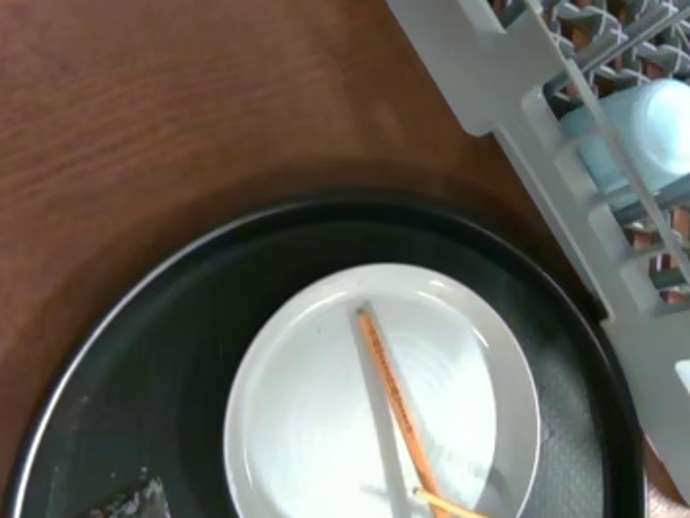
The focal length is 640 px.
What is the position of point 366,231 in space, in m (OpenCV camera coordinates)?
(0.014, -0.016, 0.387)

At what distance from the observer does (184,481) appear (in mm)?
334

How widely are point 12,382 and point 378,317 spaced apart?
18.6 centimetres

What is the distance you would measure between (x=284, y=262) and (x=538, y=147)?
168mm

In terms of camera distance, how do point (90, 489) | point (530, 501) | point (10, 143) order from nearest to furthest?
point (90, 489)
point (10, 143)
point (530, 501)

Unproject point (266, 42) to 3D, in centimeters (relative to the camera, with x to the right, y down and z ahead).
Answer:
(-4.6, -13.1, 40.0)

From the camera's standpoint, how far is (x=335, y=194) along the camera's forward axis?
0.371m

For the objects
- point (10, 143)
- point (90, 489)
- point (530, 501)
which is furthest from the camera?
point (530, 501)

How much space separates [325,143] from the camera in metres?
0.397

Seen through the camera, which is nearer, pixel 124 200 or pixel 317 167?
pixel 124 200

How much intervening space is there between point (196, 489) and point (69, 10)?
0.868ft

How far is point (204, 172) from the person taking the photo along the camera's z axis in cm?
37.2

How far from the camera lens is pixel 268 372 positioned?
0.351m

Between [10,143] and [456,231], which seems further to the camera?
[456,231]

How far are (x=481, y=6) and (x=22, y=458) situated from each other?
0.334 metres

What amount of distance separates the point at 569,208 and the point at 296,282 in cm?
17.3

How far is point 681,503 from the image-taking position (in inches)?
16.63

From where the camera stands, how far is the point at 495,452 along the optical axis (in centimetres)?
38.2

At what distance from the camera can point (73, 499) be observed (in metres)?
0.319

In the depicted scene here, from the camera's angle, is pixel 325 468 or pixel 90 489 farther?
pixel 325 468

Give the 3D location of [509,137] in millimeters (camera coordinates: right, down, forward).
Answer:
(104, -77, 396)

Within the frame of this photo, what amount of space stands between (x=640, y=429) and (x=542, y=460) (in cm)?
7.2

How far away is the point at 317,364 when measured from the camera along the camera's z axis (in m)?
0.362
